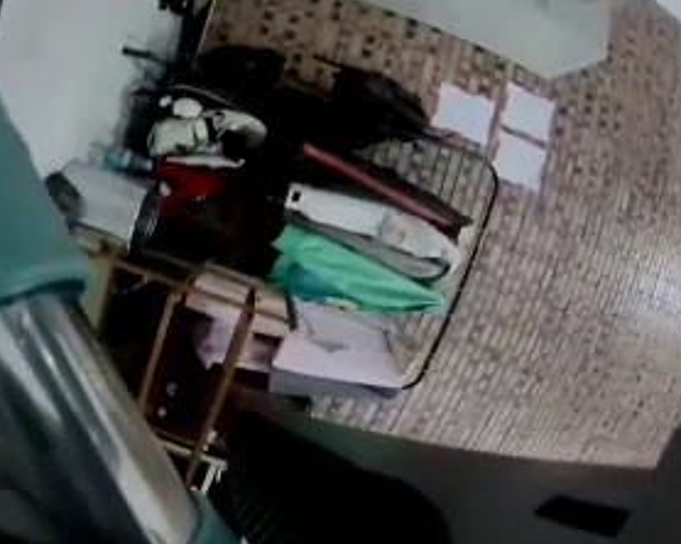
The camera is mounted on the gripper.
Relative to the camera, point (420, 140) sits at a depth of 1.44 metres.
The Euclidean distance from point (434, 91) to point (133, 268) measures 1.48 metres.
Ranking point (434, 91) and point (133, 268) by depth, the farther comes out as point (434, 91).
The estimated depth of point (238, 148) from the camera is 1.20 metres.
